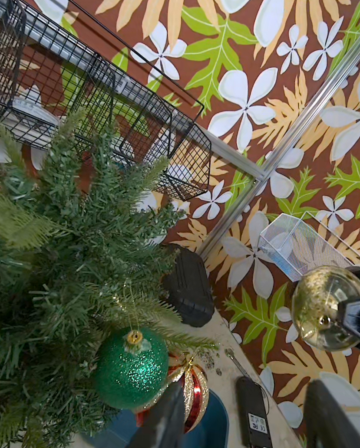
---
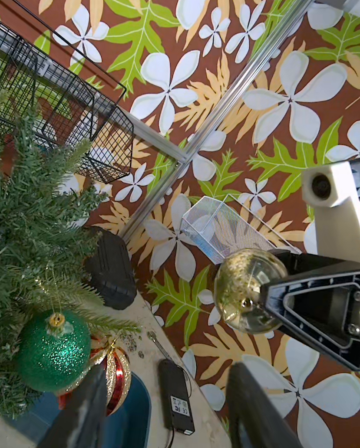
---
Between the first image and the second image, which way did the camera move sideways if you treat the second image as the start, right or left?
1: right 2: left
2
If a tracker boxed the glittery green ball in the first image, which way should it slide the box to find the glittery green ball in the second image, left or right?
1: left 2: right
1
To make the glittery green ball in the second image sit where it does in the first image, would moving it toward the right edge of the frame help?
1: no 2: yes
2
